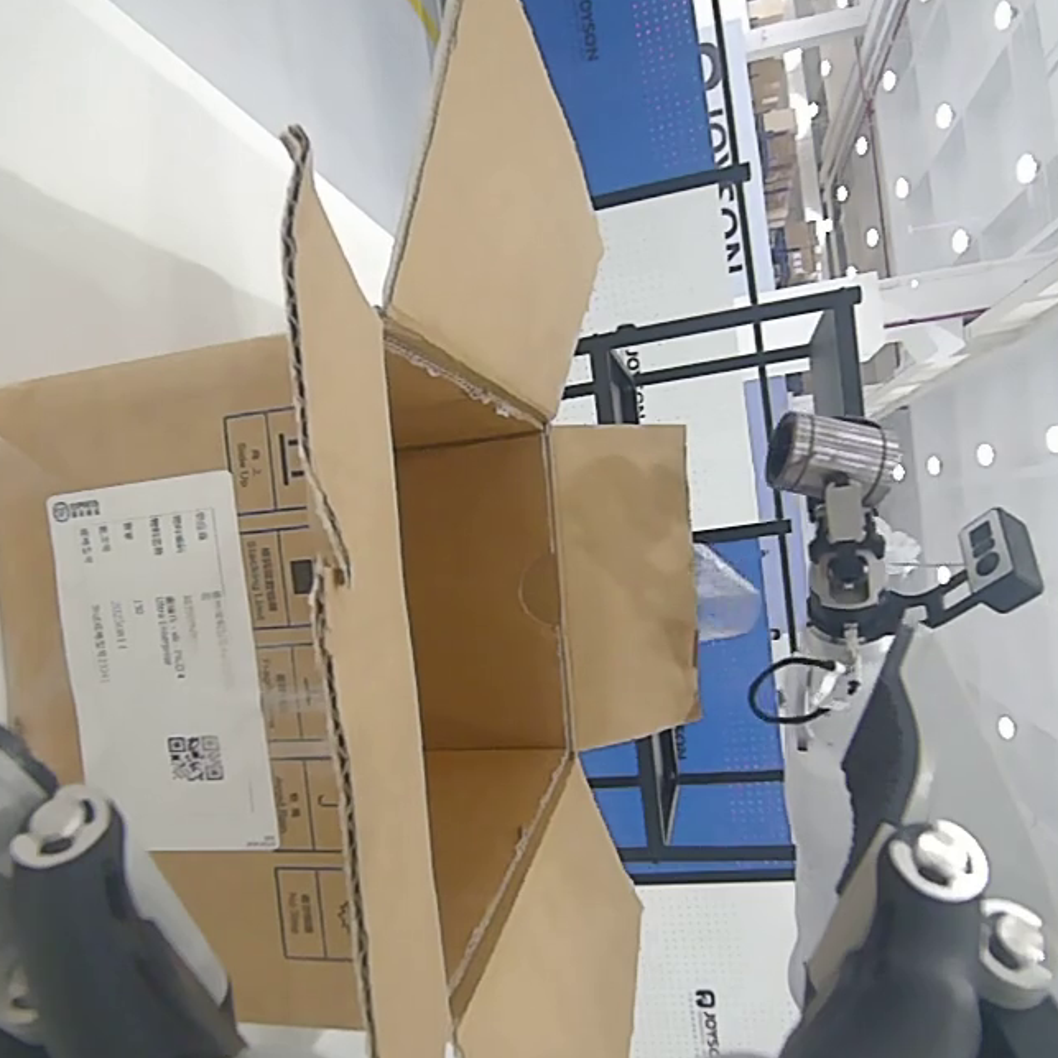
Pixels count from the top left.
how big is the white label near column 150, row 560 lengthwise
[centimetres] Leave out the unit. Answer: 12.8
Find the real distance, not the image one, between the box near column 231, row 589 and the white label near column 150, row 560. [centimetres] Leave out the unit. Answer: 3.1
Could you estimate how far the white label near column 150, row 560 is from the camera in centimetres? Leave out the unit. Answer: 26.3
